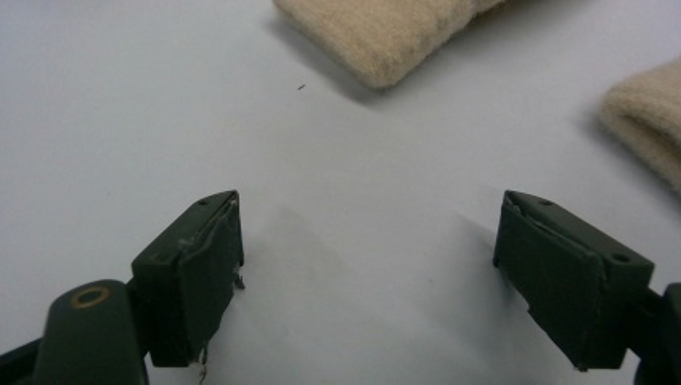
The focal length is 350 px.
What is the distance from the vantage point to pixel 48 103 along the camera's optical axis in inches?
5.37

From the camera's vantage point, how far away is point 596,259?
60 mm

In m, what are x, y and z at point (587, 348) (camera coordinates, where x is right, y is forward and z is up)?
(0.044, 0.062, -0.028)

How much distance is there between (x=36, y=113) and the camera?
0.134m

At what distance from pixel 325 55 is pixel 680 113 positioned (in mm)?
124

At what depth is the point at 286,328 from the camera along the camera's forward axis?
0.314 feet

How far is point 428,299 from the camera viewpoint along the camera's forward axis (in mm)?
100

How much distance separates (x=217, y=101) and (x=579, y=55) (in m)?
0.154

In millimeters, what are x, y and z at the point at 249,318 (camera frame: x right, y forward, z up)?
(-25, 97, -35)

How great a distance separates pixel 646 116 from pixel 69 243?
18.8cm

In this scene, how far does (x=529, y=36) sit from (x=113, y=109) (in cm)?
17.9

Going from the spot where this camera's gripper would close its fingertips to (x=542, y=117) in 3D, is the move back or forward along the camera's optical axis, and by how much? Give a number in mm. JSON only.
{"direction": "forward", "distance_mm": 21}

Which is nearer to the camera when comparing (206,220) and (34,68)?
(206,220)

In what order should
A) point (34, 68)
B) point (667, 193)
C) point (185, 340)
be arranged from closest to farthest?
point (185, 340), point (667, 193), point (34, 68)

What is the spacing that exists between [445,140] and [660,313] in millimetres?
82

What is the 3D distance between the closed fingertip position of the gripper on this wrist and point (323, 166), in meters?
0.023

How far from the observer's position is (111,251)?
0.106 metres

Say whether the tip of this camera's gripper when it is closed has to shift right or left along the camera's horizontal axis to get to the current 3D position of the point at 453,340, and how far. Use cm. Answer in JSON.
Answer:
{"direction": "right", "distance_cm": 2.2}

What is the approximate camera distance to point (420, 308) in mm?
98

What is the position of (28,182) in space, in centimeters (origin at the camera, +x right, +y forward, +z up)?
(-10.7, 11.9, 0.3)

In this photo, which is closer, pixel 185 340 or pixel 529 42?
pixel 185 340

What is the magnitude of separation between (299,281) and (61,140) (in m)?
0.104

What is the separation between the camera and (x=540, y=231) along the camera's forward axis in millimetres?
74

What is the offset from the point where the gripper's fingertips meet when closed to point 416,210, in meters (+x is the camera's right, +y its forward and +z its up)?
(0.016, 0.001, 0.000)

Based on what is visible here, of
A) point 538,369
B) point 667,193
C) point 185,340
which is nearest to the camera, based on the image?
point 185,340

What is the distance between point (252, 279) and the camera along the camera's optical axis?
102 mm

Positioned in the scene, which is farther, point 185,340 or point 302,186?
point 302,186
